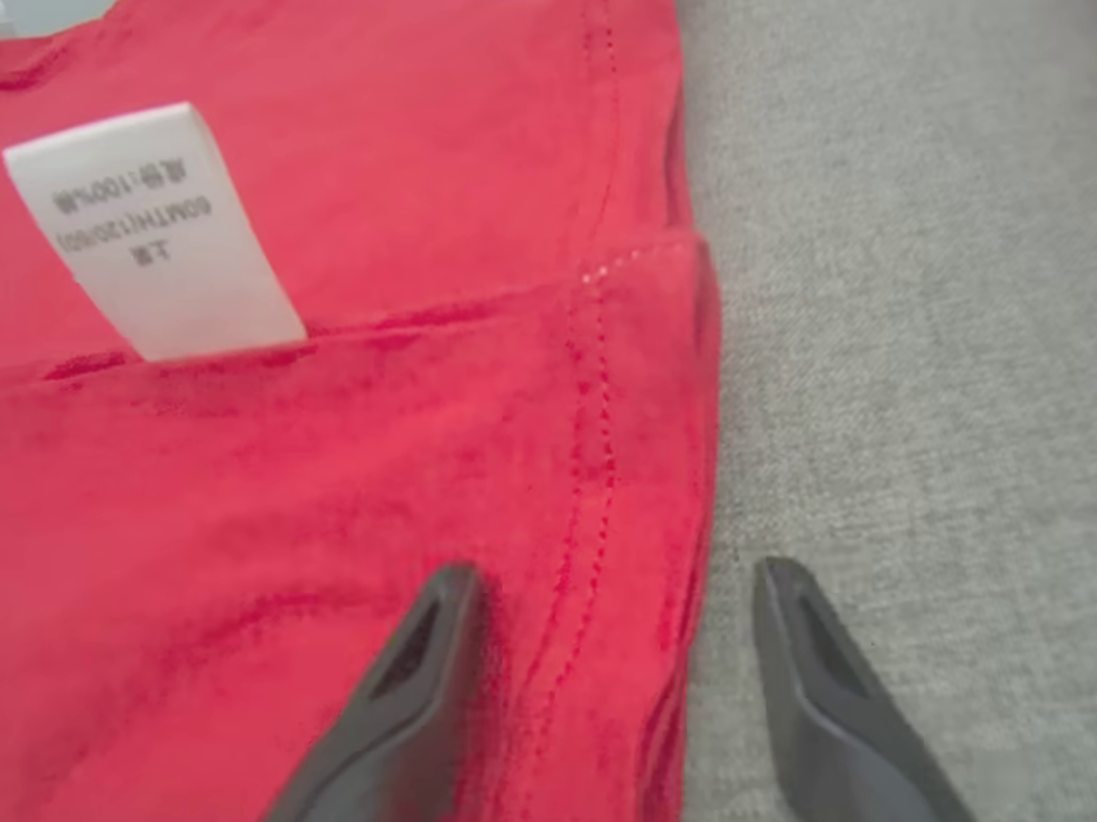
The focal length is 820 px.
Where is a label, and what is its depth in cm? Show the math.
Pixel: (152, 231)
Edges: (96, 123), (205, 353)
Span in the image = √((205 − 96)² + (353 − 123)²) = 255 px
Real span ≈ 3.1 cm
Distance from the camera = focal length × real span ÷ span in the image = 820 × 3.1 ÷ 255 = 10.0 cm
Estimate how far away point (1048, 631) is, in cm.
8.3
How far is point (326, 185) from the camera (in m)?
0.156
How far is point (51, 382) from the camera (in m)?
0.140
